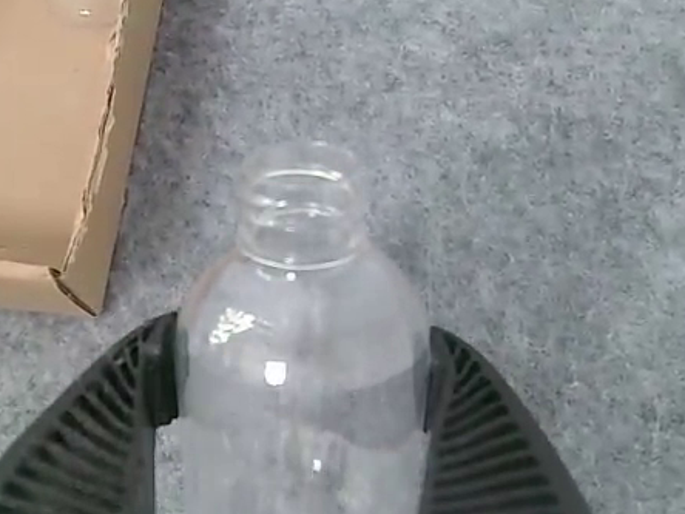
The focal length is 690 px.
Query: From the camera's point of view, is the point at (x=91, y=233) or the point at (x=122, y=287) farther away?
Result: The point at (x=122, y=287).
Query: Say how far the point at (x=599, y=196) is from the cardboard box near (x=127, y=64). In inches, please.
Result: 7.0 inches.
Query: From the camera's viewpoint, is the cardboard box near (x=127, y=64) closer in than the point at (x=428, y=369)? True or false?
Result: False.
